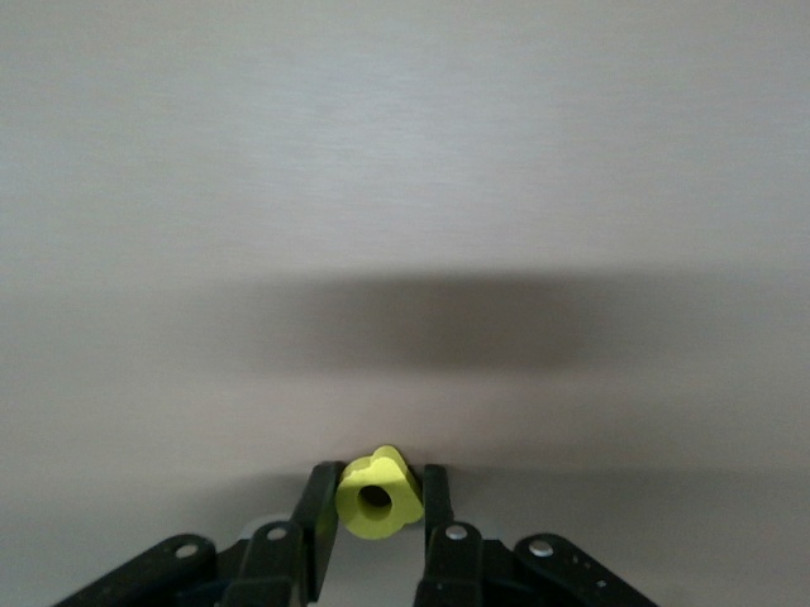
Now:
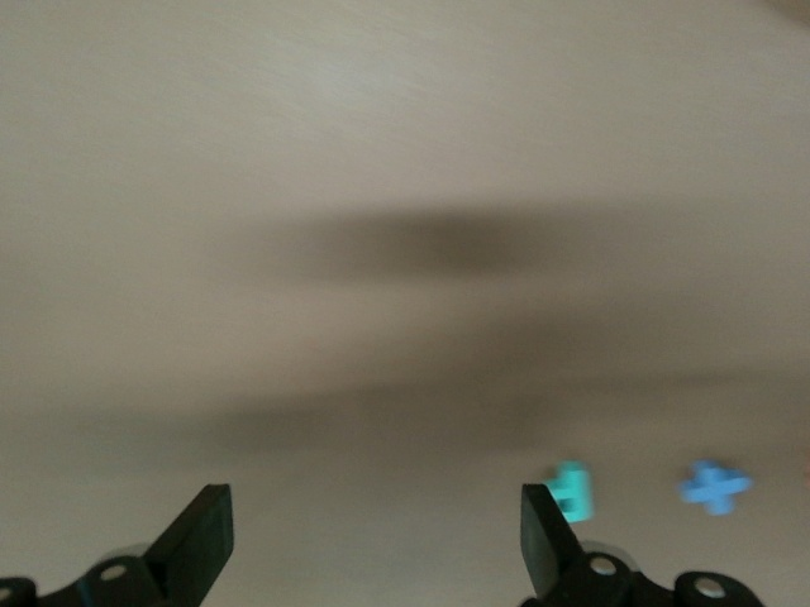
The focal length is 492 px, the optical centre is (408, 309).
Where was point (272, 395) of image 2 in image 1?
[209, 478]
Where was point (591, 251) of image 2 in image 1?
[697, 281]
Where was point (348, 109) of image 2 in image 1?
[337, 59]
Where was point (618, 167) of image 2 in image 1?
[741, 153]
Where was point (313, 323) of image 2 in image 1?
[272, 373]
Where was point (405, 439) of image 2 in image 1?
[402, 559]
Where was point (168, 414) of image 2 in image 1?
[59, 497]
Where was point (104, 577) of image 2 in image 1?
on the gripper
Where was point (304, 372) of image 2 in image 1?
[256, 446]
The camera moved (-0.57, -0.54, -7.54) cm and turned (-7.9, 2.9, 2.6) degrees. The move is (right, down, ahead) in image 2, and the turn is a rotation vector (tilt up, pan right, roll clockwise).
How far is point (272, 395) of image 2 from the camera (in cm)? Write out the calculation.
In image 1: (209, 478)
Lens distortion: small
With the camera's turn undone = (209, 478) rotated by (7.9, -2.9, -2.6) degrees = (194, 417)
Parallax in x = 194 - 272 = -78 px
Pixels from centre = 194 - 408 = -214 px
Depth = (focal length × move right - pixels from centre × move ahead) / parallax = (492 × (-0.57) - (-214) × (-7.54)) / (-78) = (-280.44 - 1613.56) / (-78) = -1894 / (-78) = 24.3 cm
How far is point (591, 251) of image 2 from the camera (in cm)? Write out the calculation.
In image 1: (697, 281)
Lens distortion: small
With the camera's turn undone = (697, 281) rotated by (7.9, -2.9, -2.6) degrees = (666, 201)
Parallax in x = 666 - 591 = 75 px
Pixels from centre = 666 - 408 = 258 px
Depth = (focal length × move right - pixels from centre × move ahead) / parallax = (492 × (-0.57) - 258 × (-7.54)) / 75 = (-280.44 - (-1945.32)) / 75 = 1664.88 / 75 = 22.2 cm
